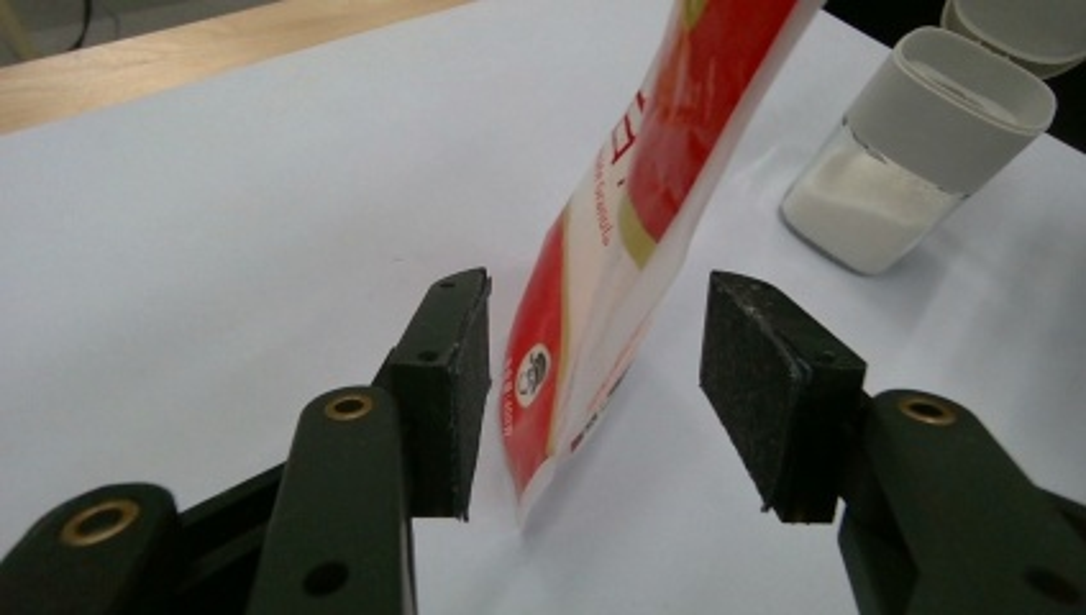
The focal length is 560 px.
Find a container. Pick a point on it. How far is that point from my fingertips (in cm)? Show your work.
Where the fingertips would meet: pixel (592, 317), depth ≈ 11.2 cm
Container: pixel (910, 155), depth ≈ 25.8 cm
Ahead = object depth - fingertip depth = 25.8 - 11.2 = 14.6 cm
Right of the fingertips ≈ 16.2 cm
Down from the fingertips ≈ -7.3 cm
Distance = √(ahead² + right² + down²) = √(14.6² + 16.2² + (-7.3)²) = 23.0 cm
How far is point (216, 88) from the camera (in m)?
0.296
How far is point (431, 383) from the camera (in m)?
0.076
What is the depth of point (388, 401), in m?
0.075
